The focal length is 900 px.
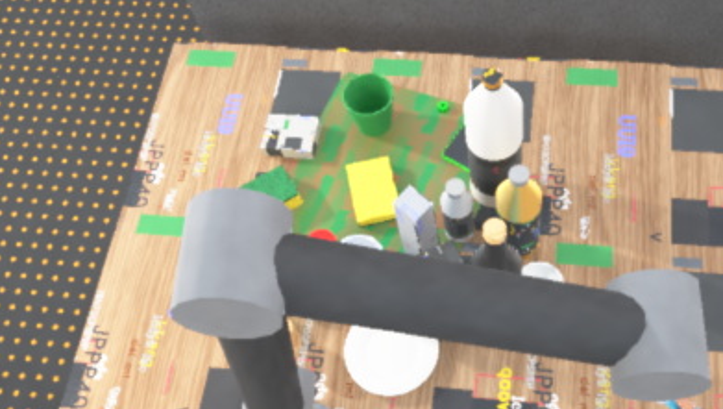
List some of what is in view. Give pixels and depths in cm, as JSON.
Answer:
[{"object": "box", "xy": [291, 136], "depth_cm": 161.9}, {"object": "bottle", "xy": [520, 211], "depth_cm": 132.7}, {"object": "sponge", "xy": [372, 191], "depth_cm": 154.0}]

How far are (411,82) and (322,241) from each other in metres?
0.92

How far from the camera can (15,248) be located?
104.39 inches

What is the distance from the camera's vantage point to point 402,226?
1385 millimetres

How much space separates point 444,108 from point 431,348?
45.8cm

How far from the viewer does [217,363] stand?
146.0 centimetres

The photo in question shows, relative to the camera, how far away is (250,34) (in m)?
1.94

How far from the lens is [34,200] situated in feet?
8.94

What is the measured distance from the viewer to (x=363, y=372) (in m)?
1.40

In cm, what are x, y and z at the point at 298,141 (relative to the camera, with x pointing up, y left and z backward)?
(11.2, 11.0, -161.0)

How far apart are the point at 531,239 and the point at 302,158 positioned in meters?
0.45

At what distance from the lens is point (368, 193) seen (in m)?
1.54

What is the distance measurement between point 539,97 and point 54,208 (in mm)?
1639

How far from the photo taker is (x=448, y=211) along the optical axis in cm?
141.3

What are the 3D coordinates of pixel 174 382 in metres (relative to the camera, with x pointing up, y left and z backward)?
(-0.283, 0.295, -1.455)
